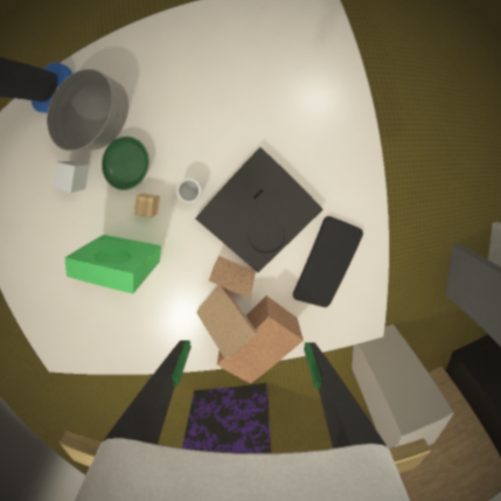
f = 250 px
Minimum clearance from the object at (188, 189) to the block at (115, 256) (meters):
0.08m
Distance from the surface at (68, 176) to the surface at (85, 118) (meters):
0.10m
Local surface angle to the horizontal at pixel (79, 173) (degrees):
89 degrees
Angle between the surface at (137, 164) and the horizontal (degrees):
0 degrees
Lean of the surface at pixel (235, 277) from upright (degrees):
23 degrees
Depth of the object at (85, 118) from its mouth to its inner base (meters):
0.05m
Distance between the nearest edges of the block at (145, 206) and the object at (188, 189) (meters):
0.03m
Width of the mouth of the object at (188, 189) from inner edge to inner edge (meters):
0.03m
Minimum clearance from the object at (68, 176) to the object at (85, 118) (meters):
0.02m
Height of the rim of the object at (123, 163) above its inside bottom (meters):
0.01m
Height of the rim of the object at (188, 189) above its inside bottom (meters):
0.02m
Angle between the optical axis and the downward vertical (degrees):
19 degrees
